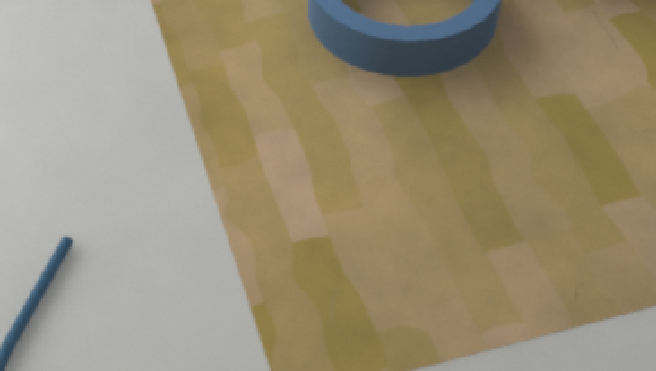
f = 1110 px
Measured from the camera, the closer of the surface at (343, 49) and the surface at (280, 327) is the surface at (280, 327).
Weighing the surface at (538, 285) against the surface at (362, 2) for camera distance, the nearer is the surface at (538, 285).
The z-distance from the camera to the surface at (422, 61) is fifty-four centimetres.
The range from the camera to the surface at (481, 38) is fifty-five centimetres.
